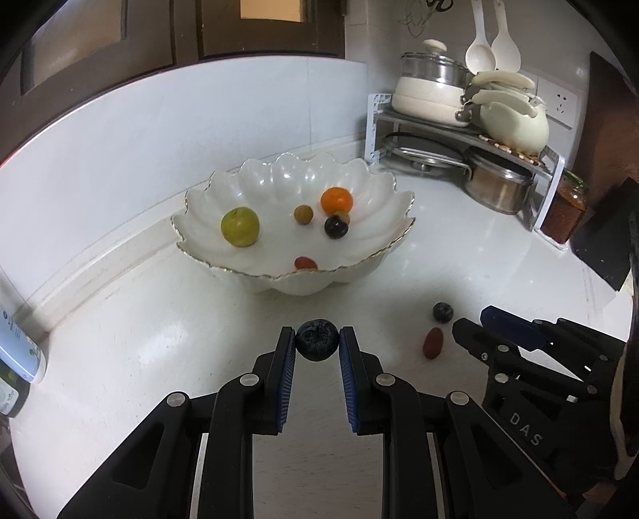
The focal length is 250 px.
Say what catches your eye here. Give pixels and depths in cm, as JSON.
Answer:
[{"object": "scalloped white bowl", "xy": [279, 175], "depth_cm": 37.3}, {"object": "blueberry", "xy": [317, 339], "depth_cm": 11.4}, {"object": "dark round fruit", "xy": [335, 226], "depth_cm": 29.2}, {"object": "orange fruit", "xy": [336, 200], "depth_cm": 32.1}, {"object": "small tan fruit", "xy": [303, 214], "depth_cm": 31.7}, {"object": "green fruit", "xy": [240, 226], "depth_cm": 27.1}]

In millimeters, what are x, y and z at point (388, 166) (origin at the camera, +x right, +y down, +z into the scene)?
(168, -243, 518)

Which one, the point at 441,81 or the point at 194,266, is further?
the point at 441,81

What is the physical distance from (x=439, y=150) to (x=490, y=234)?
0.280m

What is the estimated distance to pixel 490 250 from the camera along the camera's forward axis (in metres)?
0.302

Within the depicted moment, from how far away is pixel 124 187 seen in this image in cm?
24.2

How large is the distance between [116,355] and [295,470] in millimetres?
219

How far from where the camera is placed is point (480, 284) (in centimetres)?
25.5

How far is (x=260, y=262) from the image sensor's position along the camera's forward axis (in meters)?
0.278

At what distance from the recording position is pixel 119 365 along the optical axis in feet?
0.598

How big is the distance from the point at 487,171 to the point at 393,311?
0.356 meters

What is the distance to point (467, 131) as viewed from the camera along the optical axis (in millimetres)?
345

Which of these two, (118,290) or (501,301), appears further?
(118,290)

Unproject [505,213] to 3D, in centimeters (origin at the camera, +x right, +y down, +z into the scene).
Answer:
(38.7, -11.7, 38.3)

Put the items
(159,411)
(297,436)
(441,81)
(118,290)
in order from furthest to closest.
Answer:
(441,81) > (118,290) > (297,436) > (159,411)

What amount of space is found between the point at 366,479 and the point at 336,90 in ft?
1.936

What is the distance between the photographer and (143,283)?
26.7cm

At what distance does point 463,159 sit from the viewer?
41.5cm
